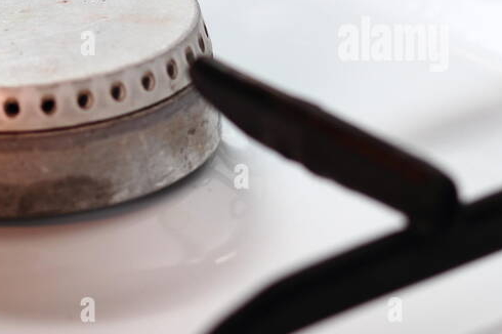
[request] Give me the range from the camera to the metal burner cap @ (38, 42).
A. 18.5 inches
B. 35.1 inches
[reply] A. 18.5 inches
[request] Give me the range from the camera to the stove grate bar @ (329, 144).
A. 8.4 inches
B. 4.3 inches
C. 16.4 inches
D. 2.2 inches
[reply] C. 16.4 inches
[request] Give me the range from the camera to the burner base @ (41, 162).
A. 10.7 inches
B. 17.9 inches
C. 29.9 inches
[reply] B. 17.9 inches
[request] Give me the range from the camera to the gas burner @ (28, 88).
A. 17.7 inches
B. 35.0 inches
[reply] A. 17.7 inches
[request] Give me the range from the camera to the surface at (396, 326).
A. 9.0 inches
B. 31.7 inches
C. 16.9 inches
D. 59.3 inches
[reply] C. 16.9 inches
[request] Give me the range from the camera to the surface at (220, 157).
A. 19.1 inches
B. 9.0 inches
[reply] A. 19.1 inches
